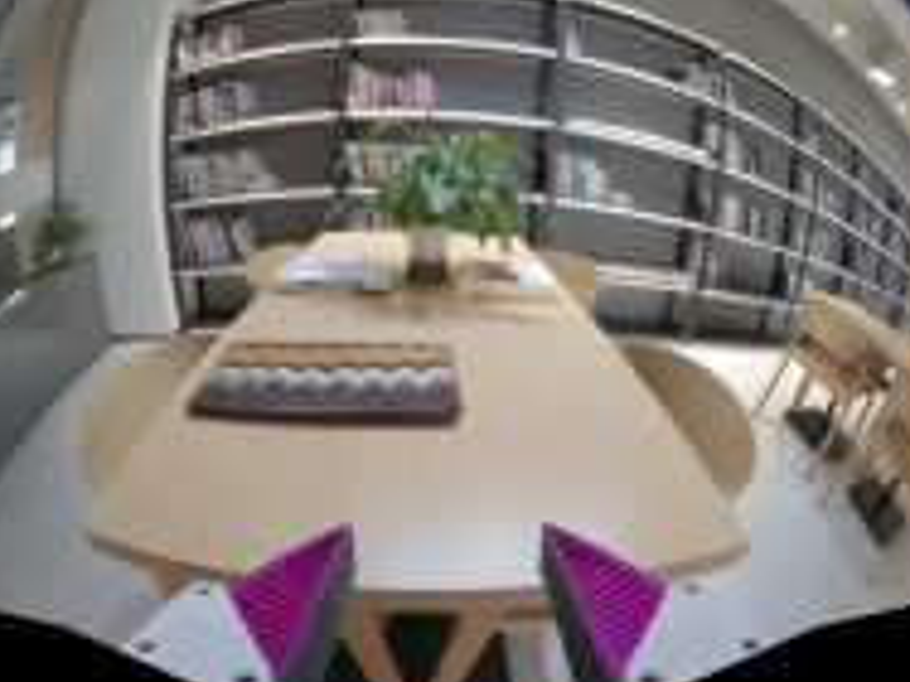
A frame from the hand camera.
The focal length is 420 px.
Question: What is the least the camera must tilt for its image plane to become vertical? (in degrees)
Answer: 26

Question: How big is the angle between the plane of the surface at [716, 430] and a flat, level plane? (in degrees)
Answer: 62

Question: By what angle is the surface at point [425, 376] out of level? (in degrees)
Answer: 1

